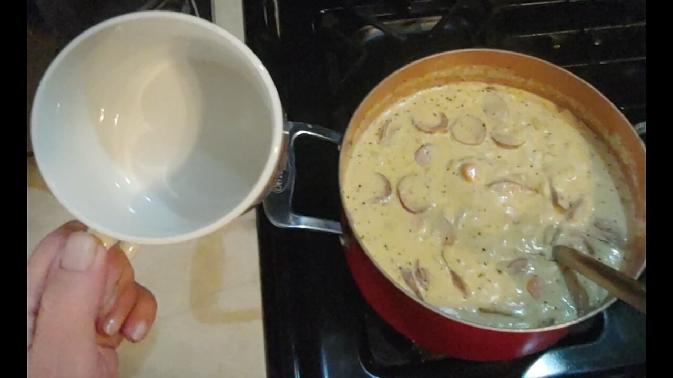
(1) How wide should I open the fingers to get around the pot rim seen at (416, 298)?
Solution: roughly 22.9 cm
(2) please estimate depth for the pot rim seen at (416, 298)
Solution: roughly 73.1 cm
